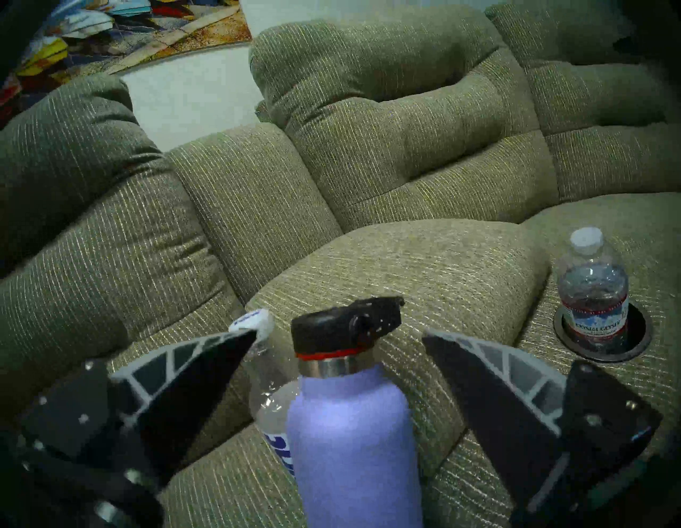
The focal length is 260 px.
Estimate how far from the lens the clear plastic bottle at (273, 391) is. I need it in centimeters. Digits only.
19.7

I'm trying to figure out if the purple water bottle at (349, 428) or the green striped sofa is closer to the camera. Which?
purple water bottle

